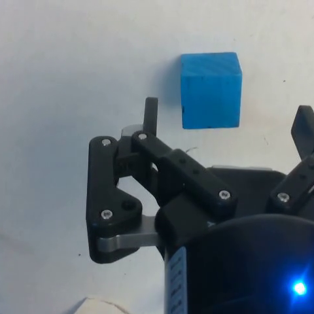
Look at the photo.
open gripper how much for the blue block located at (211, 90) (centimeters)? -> 4.9 cm
